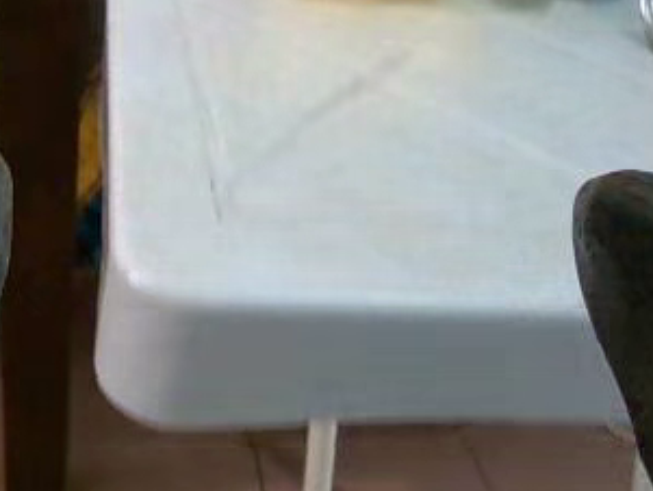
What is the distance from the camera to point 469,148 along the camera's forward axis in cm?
29.6

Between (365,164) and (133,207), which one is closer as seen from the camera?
(133,207)

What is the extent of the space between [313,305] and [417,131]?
0.109 metres

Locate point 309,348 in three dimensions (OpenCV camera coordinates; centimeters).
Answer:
(-0.4, 2.4, 21.7)

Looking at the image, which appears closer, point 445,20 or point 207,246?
point 207,246

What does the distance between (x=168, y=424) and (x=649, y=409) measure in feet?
0.525

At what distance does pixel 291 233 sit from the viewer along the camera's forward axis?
0.238 m

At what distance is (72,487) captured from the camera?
40.02 inches

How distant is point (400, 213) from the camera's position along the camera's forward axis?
0.254 metres

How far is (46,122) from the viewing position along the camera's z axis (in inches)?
25.84

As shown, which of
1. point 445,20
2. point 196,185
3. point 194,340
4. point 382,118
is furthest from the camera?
point 445,20

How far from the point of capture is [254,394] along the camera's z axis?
0.225 meters

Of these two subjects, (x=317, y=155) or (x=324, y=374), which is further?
(x=317, y=155)

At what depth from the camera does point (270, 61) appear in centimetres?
33.1

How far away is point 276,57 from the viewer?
0.334 metres

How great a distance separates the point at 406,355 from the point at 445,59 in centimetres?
17.3

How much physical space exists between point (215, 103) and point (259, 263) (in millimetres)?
92

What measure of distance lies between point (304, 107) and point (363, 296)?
10.7cm

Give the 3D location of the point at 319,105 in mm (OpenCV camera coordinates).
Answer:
(-2, -49, 306)

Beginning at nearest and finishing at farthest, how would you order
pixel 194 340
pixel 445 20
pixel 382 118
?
pixel 194 340
pixel 382 118
pixel 445 20

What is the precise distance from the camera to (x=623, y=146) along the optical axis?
1.035ft

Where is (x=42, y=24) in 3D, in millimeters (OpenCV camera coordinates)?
(-203, -157, 602)

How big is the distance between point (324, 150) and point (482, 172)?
1.98 inches
